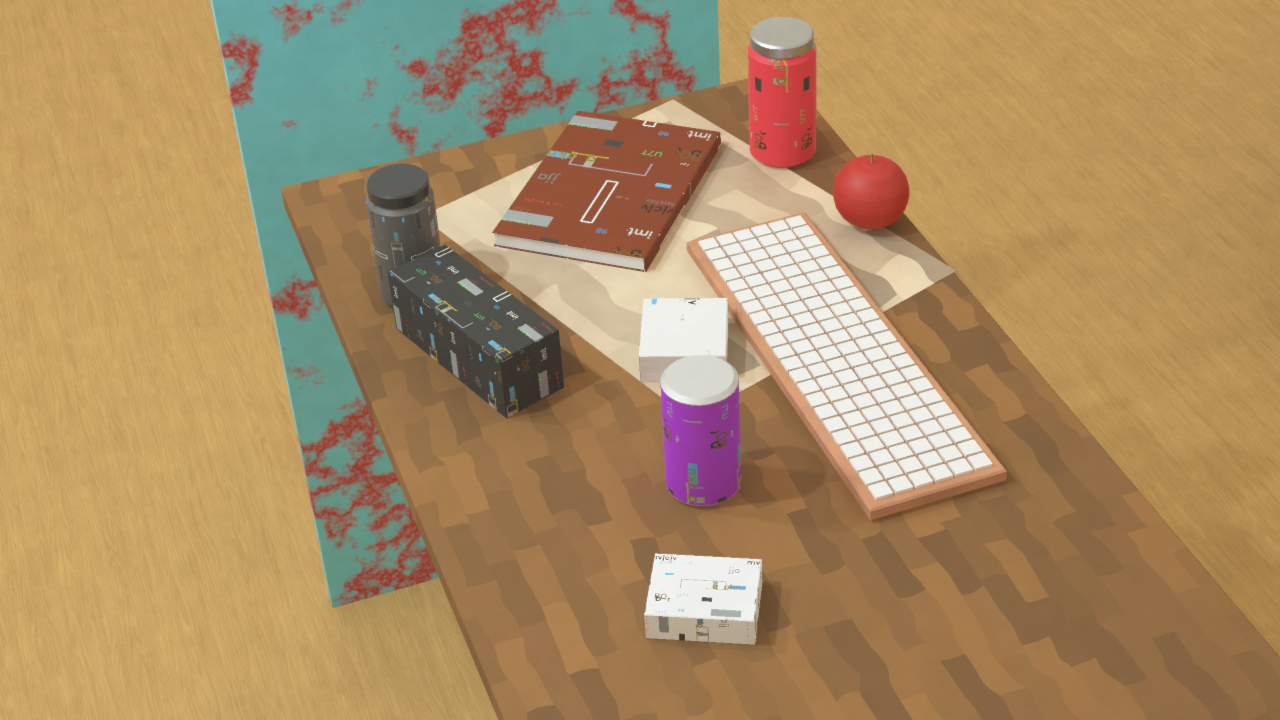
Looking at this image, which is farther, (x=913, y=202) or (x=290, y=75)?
(x=913, y=202)

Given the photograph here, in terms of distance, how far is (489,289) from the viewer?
194.7 cm

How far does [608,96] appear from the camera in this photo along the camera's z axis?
258.7 centimetres

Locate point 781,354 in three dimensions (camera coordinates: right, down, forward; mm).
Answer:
(132, -5, 1932)

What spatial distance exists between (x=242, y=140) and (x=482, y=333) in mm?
680

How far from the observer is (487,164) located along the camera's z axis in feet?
7.361

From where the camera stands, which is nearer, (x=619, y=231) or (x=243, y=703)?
(x=619, y=231)

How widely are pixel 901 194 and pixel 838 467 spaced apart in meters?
0.377

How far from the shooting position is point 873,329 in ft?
6.413

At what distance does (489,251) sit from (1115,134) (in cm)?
197.8

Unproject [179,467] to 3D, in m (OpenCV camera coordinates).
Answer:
(-0.706, 0.165, 3.180)

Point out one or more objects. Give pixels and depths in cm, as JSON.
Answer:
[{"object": "can", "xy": [701, 430], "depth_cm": 174.1}, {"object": "book", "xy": [608, 191], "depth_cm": 215.8}]

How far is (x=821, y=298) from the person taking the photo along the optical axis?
2.002 meters

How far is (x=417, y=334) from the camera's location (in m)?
1.985

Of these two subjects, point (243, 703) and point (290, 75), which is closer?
point (290, 75)

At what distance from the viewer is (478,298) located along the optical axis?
193.6 centimetres

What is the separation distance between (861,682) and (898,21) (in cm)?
270.0

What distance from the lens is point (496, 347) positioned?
187.7 centimetres
